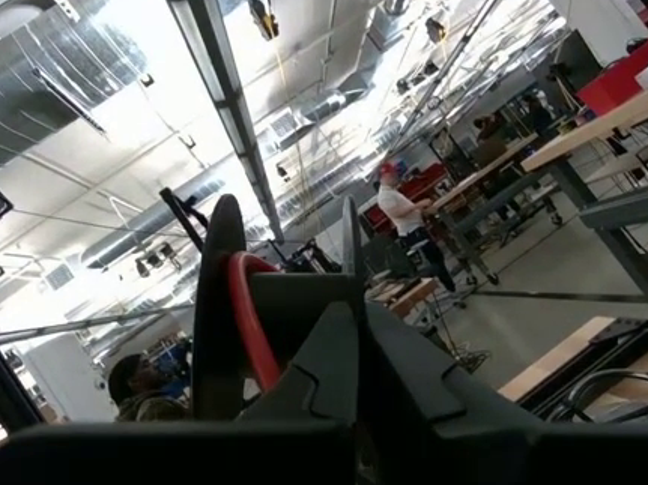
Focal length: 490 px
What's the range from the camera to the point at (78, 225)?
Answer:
Roughly 465.9 centimeters from the viewpoint.
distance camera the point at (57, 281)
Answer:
Around 485.3 centimeters.
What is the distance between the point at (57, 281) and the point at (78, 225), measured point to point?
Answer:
Just about 67.2 centimeters.
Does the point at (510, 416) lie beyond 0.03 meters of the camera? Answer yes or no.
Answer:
yes
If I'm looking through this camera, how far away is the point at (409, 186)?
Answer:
Depth: 553.3 centimeters.
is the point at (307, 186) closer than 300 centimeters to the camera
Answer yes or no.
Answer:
no
